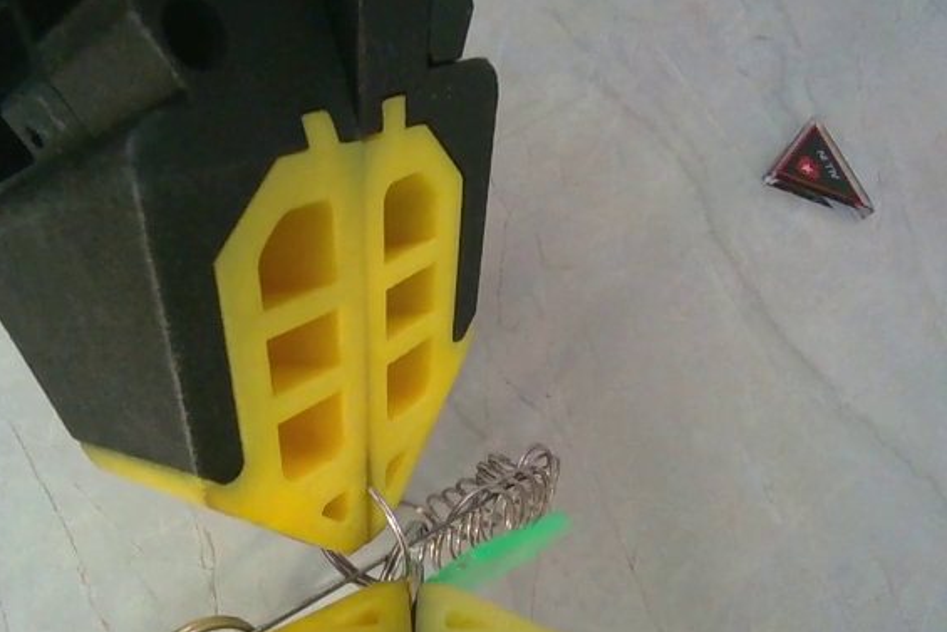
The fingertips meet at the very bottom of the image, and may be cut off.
Aiming the tool tip at the dark red triangle without moving forward requires 9.3 inches to the right and 0.4 inches up.
The fingertips would draw level with the dark red triangle after a forward move of 12.7 inches.
